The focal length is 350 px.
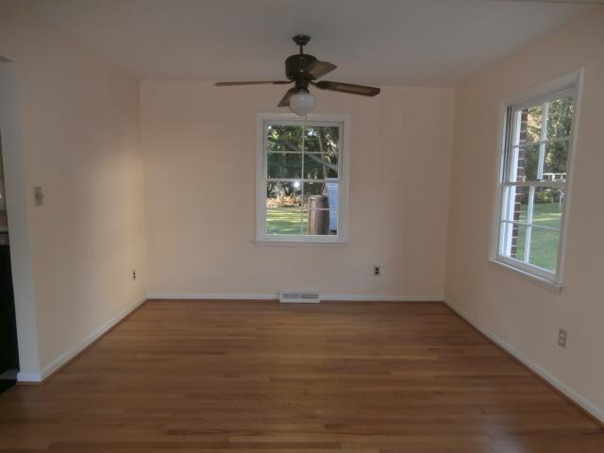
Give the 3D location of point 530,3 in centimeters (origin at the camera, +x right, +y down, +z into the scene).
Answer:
(138, -135, 212)

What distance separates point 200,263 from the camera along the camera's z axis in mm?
4148

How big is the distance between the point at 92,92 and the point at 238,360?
8.40ft

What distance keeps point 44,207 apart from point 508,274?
3.64 m

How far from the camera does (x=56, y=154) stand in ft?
8.46

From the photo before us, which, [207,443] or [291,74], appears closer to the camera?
[207,443]

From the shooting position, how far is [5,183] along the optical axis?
228 centimetres

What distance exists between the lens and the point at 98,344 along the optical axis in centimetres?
302

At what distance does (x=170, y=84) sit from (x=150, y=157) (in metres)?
0.83

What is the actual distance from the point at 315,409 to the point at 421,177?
2878 mm

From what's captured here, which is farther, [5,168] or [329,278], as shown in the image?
[329,278]

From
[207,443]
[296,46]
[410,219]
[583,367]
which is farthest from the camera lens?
[410,219]

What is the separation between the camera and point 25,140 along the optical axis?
7.48 feet

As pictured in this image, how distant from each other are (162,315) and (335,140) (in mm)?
2722

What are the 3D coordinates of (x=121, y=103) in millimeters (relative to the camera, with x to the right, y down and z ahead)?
(-1807, -1231, 3518)

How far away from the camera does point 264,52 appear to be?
2947mm

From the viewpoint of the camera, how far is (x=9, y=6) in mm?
2125

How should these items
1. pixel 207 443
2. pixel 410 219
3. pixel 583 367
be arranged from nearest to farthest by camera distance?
pixel 207 443, pixel 583 367, pixel 410 219

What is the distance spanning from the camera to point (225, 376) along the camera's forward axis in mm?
2541

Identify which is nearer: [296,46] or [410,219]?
[296,46]

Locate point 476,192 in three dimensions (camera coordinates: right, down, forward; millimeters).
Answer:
(1744, -336, 3523)

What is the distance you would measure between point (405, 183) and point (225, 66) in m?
2.31

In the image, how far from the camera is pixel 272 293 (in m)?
4.23
